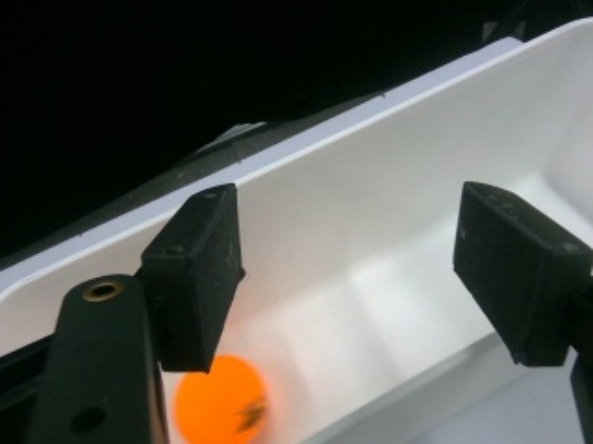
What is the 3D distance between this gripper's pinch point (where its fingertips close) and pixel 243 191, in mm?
63

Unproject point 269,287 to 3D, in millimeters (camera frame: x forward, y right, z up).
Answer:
(208, -13, -34)

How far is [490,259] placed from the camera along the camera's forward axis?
0.088m

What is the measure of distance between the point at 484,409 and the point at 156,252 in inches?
6.49

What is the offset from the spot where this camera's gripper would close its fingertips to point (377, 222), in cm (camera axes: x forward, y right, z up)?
(9.4, 2.6, 0.6)

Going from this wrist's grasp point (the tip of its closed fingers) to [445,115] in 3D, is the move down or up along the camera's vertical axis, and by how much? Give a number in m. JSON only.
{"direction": "up", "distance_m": 0.053}

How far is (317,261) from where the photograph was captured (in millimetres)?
209

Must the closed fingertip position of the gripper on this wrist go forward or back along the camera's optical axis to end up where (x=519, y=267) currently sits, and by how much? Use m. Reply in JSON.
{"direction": "back", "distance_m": 0.035}

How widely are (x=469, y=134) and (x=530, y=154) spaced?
56 mm

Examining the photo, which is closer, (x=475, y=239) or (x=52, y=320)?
(x=475, y=239)

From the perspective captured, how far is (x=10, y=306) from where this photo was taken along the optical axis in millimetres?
152

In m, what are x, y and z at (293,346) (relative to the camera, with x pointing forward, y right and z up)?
(0.215, -0.001, -0.067)

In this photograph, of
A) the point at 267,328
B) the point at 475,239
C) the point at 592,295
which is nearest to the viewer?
the point at 592,295

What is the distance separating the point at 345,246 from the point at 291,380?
0.073 metres

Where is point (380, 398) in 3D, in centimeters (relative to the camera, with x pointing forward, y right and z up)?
(9.9, 2.1, -4.4)

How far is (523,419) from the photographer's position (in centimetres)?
16.6

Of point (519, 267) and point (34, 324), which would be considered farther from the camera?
point (34, 324)

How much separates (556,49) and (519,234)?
14.3 cm

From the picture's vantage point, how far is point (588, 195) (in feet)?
0.681

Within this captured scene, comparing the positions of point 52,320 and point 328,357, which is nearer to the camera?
point 52,320

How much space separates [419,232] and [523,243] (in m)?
0.152

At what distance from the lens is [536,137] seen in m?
0.208

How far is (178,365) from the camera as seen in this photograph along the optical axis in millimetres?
80

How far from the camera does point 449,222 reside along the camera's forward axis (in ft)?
0.747

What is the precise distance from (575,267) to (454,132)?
0.414 ft

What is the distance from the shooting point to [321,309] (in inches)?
8.75

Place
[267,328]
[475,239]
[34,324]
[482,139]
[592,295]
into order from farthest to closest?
[267,328] > [482,139] > [34,324] > [475,239] > [592,295]
